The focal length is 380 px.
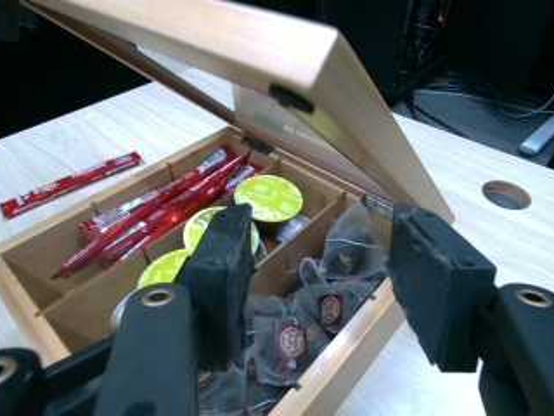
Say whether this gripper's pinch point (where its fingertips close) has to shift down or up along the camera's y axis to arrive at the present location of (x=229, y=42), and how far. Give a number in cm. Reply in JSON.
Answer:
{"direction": "up", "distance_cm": 3.8}

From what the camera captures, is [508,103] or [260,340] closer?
[260,340]

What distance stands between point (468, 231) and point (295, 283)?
20.2 centimetres

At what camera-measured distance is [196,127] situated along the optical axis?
0.52 meters

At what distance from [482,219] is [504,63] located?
64.63 inches

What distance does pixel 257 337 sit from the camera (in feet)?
0.71

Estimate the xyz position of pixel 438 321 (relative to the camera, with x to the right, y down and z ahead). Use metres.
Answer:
(0.032, 0.022, 0.073)

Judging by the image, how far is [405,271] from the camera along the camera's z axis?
88 mm

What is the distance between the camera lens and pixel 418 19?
1736 mm

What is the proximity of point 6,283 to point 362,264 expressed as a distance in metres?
0.23

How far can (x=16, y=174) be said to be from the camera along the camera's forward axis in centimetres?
45.2

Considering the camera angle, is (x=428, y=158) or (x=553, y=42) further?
(x=553, y=42)

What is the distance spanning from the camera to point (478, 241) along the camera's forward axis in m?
0.36

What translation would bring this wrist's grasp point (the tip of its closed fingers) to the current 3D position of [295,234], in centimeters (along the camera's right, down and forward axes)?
(0.1, 1.2, 15.0)

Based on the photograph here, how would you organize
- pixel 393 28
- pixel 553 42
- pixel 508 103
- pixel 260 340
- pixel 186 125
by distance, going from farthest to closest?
1. pixel 508 103
2. pixel 553 42
3. pixel 393 28
4. pixel 186 125
5. pixel 260 340

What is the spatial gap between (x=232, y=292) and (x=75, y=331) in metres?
0.22

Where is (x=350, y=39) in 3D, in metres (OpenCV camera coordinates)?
(0.331, -0.759, 1.677)

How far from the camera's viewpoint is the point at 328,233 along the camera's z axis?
0.27 metres

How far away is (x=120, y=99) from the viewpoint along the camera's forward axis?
0.60 meters

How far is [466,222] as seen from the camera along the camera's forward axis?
0.38 meters

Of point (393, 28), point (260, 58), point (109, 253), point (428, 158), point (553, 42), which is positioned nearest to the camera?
point (260, 58)

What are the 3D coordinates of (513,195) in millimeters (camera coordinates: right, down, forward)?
(272, -15, 423)

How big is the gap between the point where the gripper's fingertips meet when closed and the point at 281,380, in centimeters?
12.7

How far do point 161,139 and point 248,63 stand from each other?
460 mm

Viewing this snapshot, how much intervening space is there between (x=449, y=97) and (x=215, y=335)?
2.23 meters

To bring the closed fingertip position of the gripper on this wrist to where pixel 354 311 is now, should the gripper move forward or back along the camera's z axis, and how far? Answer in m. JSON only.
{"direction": "forward", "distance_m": 0.114}

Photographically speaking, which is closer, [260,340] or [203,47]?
[203,47]
